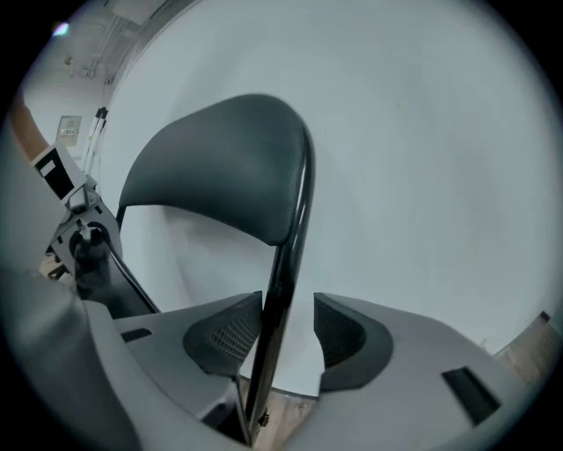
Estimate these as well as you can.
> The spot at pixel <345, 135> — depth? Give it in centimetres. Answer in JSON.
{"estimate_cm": 16.1}
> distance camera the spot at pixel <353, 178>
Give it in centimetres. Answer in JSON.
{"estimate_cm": 16.6}
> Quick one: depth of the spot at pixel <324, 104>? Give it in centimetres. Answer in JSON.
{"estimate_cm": 15.8}
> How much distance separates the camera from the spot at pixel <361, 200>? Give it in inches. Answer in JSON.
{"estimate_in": 6.6}
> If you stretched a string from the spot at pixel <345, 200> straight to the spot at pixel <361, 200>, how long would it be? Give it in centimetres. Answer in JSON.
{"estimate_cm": 2.5}
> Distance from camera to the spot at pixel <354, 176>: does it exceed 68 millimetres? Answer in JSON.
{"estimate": true}
